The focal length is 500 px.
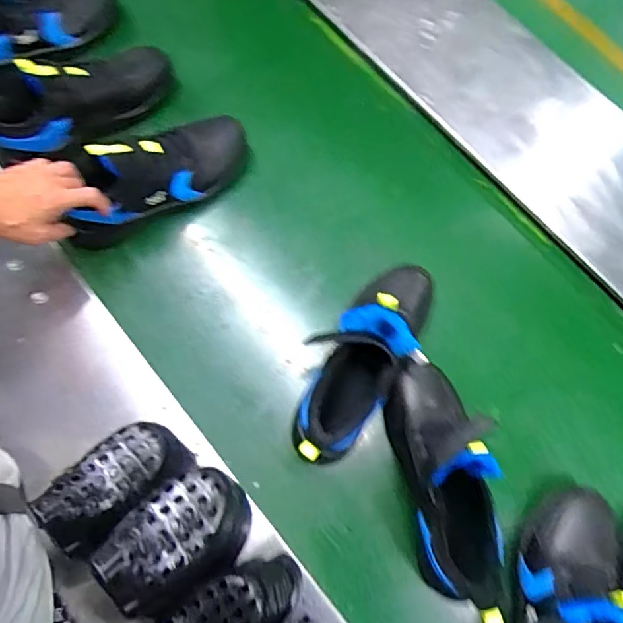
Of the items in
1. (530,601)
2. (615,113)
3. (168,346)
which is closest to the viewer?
(530,601)

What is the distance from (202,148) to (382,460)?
1.667ft

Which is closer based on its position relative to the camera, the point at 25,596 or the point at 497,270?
the point at 25,596

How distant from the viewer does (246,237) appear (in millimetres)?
747

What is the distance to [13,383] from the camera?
2.383ft

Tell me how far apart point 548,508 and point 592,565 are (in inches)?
2.87

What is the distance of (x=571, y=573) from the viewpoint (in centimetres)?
57.4

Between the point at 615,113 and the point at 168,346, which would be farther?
the point at 615,113

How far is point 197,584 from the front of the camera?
0.478m

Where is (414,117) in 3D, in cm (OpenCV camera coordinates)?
(16.6, -31.2, 80.3)

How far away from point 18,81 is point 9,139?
12.8 cm

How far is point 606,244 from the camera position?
0.740 metres

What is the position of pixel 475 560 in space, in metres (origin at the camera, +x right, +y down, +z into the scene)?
(0.185, 0.282, 0.564)

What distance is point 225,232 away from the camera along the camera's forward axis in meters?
0.745

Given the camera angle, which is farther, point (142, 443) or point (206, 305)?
point (206, 305)

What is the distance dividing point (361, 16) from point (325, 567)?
2.811ft

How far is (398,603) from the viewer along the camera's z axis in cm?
63.0

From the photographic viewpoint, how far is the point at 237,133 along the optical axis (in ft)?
2.469

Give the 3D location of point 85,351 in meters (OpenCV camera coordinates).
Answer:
(-0.336, 0.059, 0.740)

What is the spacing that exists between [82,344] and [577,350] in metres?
0.733

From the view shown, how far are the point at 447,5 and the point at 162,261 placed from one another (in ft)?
2.048

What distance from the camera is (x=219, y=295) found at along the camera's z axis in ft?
2.381

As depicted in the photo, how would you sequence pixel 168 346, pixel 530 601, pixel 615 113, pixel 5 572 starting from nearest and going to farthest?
pixel 5 572
pixel 530 601
pixel 168 346
pixel 615 113
